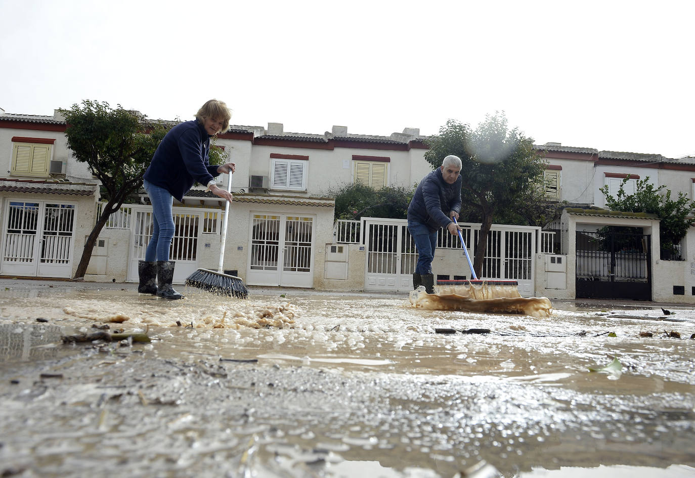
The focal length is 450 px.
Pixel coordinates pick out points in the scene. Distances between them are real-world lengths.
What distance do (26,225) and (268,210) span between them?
7.81 metres

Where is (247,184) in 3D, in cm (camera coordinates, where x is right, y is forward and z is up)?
(-468, 2095, 255)

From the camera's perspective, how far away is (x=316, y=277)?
45.3 ft

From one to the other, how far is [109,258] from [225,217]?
1038 cm

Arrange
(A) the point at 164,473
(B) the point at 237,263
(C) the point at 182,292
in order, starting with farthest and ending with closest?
(B) the point at 237,263 → (C) the point at 182,292 → (A) the point at 164,473

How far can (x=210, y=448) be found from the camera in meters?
0.77

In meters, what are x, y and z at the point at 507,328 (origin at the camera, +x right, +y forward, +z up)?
(1.05, 2.95, -0.59)

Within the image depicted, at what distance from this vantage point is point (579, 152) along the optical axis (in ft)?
73.2

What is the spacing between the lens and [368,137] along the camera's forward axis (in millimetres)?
21859

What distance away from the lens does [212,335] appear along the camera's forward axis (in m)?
2.11

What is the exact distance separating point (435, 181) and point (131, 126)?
10.00 metres

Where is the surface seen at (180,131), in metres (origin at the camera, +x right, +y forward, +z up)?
(-1.58, 4.27, 1.02)

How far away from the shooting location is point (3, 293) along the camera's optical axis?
407 cm

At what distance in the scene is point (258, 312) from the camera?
3059 mm

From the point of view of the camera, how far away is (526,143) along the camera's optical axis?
1495 cm

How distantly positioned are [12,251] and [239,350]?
16140mm

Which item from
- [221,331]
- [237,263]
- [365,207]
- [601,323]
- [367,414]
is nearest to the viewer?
[367,414]

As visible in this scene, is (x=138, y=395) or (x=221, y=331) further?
(x=221, y=331)

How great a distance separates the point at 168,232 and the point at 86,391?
11.8 feet

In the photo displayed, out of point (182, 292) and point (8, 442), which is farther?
point (182, 292)

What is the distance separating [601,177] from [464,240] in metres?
12.0

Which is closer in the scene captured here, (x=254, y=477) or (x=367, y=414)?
(x=254, y=477)

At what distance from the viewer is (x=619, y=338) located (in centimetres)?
270
